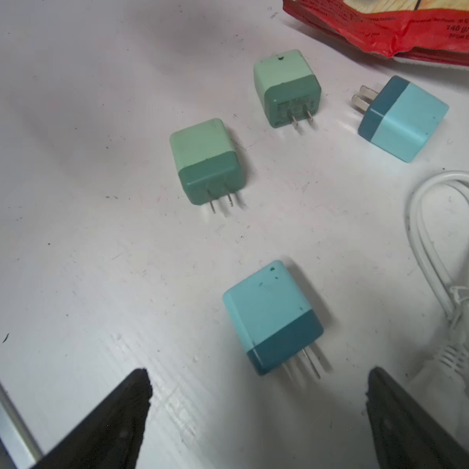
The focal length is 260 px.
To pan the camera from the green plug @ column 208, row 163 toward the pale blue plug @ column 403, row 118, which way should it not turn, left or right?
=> Left.
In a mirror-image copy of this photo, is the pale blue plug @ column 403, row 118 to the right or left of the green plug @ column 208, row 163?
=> Left.
